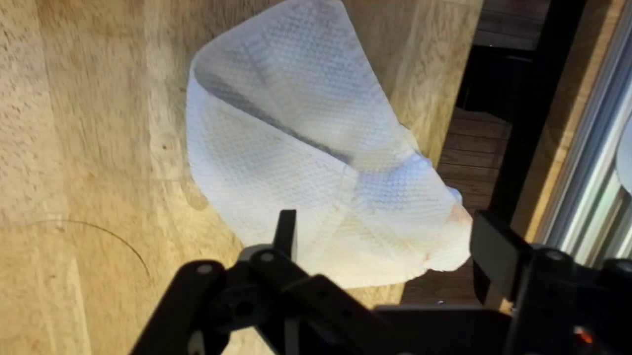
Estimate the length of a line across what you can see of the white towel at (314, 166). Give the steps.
Physical size ≈ 25.8 cm
Endpoints: (230, 29), (387, 284)
Apparent size = √((387 - 230)² + (284 - 29)²) = 299 px
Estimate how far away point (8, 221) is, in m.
0.285
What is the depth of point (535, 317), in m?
0.082
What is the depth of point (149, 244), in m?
0.309
